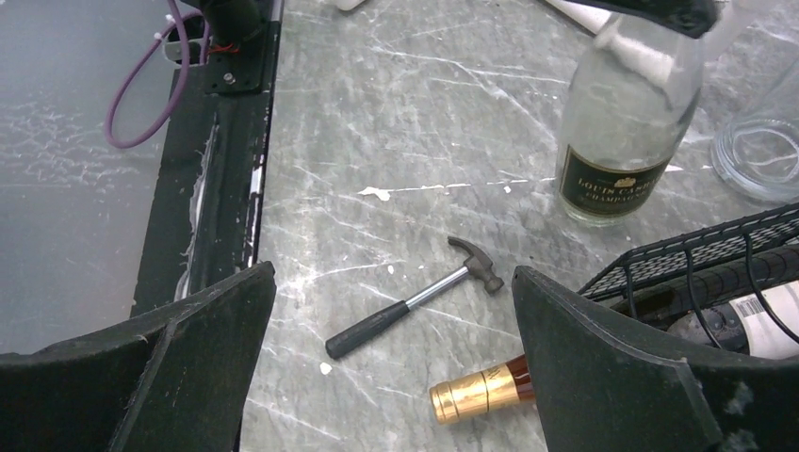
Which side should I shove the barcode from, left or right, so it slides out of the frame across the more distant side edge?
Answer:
Right.
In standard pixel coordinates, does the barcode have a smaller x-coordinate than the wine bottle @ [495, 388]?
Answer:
No.
